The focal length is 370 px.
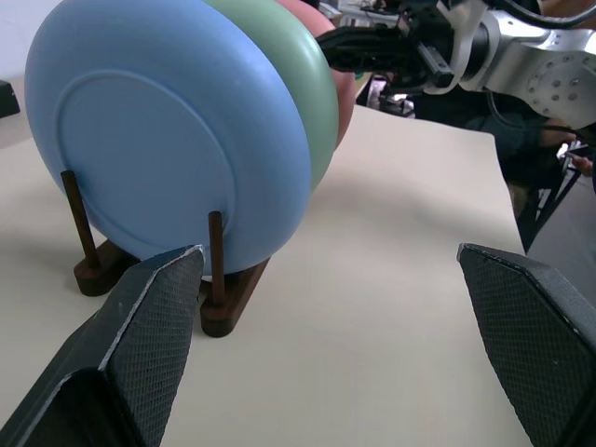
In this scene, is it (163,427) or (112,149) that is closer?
(163,427)

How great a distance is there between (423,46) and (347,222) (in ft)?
0.553

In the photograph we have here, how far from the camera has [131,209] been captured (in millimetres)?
239

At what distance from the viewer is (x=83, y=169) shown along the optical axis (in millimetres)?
231

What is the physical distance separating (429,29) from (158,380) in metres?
0.310

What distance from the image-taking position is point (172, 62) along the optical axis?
6.79 inches

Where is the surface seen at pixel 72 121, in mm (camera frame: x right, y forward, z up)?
(-130, 209, 60)

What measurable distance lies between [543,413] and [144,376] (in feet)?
0.239

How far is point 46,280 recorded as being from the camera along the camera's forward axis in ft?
0.869

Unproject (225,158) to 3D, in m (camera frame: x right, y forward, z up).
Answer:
(-0.038, 0.193, 0.035)

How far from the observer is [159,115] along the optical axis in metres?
0.189

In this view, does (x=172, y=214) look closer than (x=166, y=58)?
No

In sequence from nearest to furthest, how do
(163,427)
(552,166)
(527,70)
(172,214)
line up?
(163,427)
(172,214)
(527,70)
(552,166)

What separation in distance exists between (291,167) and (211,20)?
0.261 feet

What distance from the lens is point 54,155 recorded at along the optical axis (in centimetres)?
23.2

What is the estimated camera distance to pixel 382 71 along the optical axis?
295 mm

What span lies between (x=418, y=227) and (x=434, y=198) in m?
0.075

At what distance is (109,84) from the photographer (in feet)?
0.612

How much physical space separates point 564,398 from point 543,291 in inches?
0.71

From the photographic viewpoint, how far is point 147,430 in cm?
6.5

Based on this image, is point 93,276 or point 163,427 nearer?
point 163,427

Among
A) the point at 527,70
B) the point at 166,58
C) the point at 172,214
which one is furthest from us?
the point at 527,70

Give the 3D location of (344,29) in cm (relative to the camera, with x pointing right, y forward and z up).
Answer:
(3.6, 29.0, 15.6)
